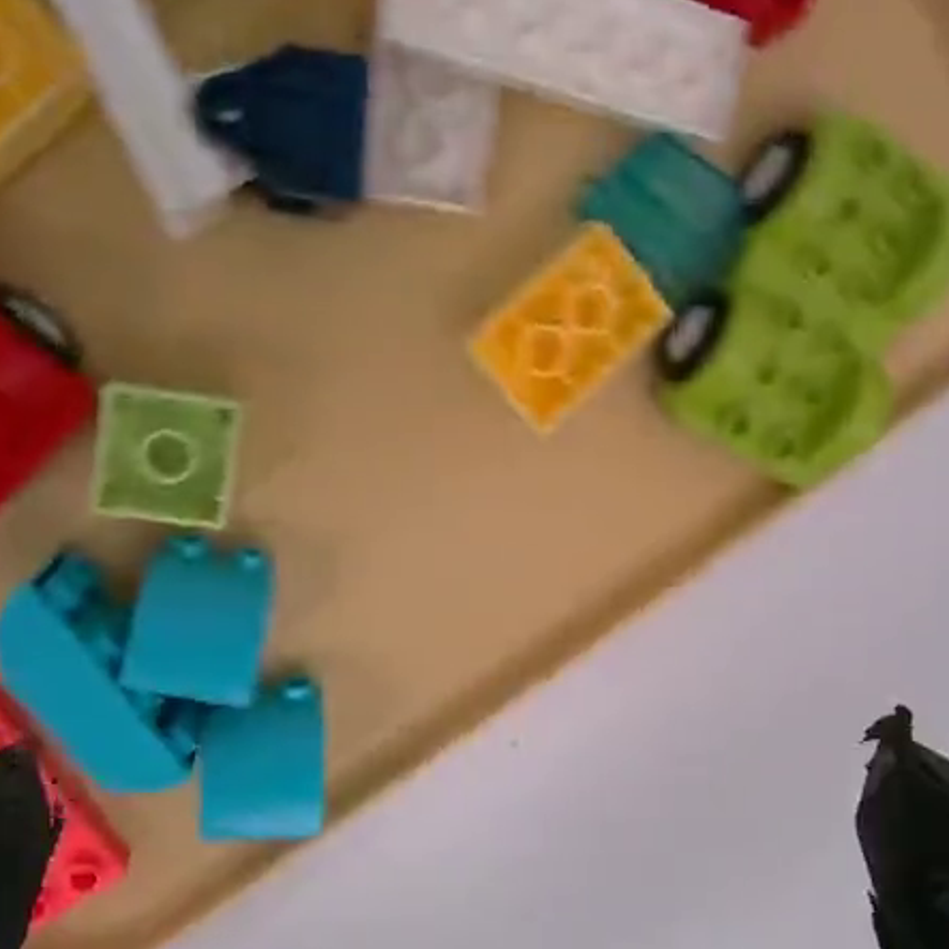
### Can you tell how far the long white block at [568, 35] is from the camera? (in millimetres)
It's 204 mm away.

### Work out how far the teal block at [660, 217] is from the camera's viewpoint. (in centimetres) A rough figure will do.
I'd say 22 cm.

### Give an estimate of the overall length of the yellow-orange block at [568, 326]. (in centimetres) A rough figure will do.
Probably 5 cm.

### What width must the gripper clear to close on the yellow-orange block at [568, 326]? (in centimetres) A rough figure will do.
That'd be about 3 cm.

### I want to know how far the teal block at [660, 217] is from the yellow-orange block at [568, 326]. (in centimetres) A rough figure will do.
My estimate is 4 cm.

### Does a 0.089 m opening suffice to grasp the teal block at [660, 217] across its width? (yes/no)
Yes.

